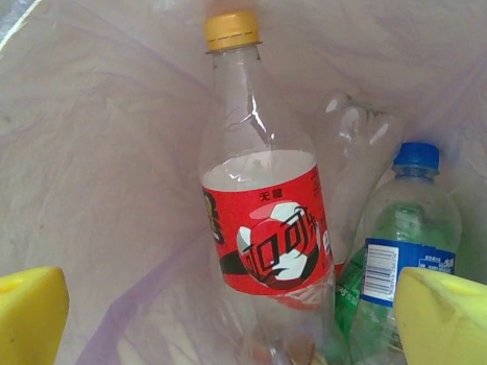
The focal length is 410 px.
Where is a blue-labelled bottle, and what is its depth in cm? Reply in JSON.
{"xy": [411, 219], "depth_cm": 27.2}
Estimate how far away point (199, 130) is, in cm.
31.9
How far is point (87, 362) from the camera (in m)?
0.210
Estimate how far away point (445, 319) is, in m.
0.073
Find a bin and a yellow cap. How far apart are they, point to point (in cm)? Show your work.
Bin: pixel (413, 3), depth ≈ 19.1 cm
Yellow cap: pixel (228, 29), depth ≈ 21.9 cm
Offset across the image ≈ 8.7 cm
Depth offset = 21.9 - 19.1 = 2.8 cm
Total distance = √(offset across the image² + depth offset²) = √(8.7² + 2.8²) = 9.1 cm
